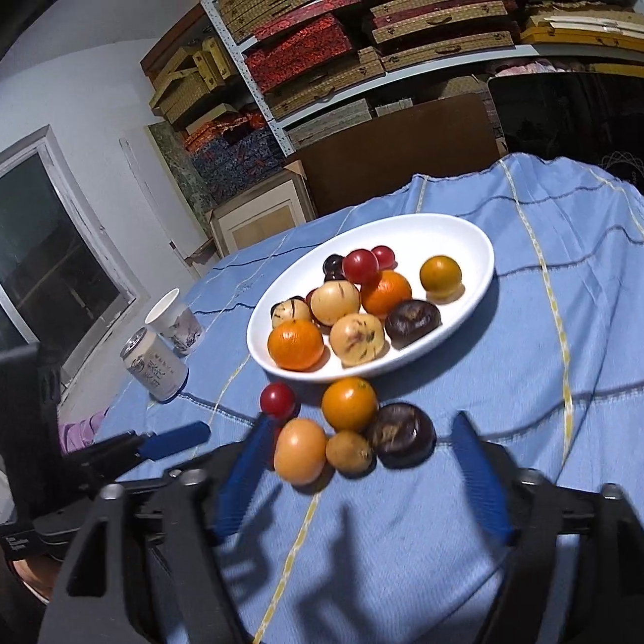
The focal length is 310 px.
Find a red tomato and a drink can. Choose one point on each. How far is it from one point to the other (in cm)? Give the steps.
Red tomato: pixel (279, 399), depth ≈ 23.0 cm
Drink can: pixel (154, 363), depth ≈ 31.8 cm
Difference across the image ≈ 19.8 cm
Depth difference = 31.8 − 23.0 = 8.8 cm
Total distance = √(difference across the image² + depth difference²) = √(19.8² + 8.8²) = 21.7 cm
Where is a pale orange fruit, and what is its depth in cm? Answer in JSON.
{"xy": [299, 449], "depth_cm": 17.3}
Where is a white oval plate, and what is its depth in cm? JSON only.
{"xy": [476, 247], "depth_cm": 27.1}
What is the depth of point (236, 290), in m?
0.510
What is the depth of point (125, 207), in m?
1.042
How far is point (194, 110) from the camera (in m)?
1.123
